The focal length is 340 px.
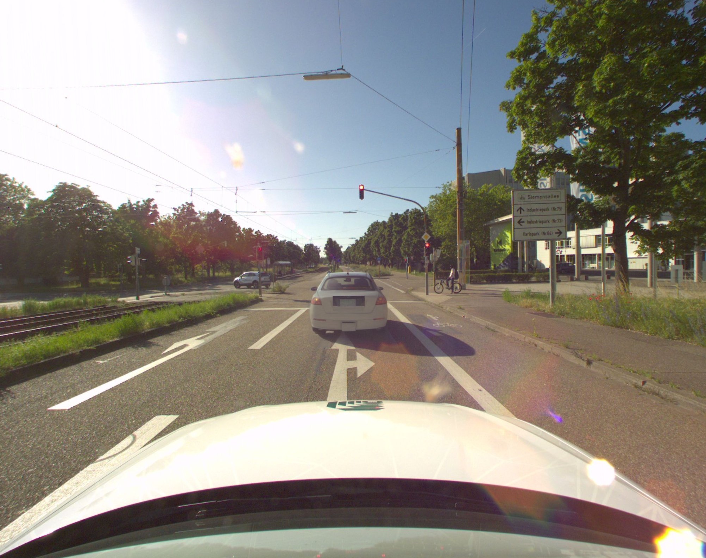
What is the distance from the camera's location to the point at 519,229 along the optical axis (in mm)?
12051

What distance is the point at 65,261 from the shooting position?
37.1 metres

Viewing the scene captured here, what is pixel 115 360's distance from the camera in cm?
606

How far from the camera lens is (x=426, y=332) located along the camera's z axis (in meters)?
8.40

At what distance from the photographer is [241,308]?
567 inches

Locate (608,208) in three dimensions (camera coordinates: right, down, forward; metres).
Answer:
(9.60, -2.62, 12.84)

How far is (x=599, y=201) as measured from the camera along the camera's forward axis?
13870 mm

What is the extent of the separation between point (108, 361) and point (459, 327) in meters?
7.84

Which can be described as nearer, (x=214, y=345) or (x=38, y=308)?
(x=214, y=345)

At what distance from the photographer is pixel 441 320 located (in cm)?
1048

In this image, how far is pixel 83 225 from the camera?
39.2 meters

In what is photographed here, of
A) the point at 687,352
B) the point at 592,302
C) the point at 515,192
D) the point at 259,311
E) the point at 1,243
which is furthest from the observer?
the point at 1,243

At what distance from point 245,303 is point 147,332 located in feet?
24.2

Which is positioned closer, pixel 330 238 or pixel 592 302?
pixel 592 302

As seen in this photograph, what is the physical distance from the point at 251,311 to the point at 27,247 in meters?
39.5

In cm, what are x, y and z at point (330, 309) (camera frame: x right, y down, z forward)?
(-52, 69, 776)

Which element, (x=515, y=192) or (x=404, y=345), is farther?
(x=515, y=192)

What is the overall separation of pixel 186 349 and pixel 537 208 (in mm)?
11724

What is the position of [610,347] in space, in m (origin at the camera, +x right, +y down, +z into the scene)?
(4.60, 1.20, 6.15)

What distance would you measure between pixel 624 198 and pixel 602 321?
582cm

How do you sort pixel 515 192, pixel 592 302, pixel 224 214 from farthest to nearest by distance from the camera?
pixel 224 214 → pixel 515 192 → pixel 592 302

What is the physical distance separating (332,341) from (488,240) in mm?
55121

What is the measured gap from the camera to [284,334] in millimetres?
8366
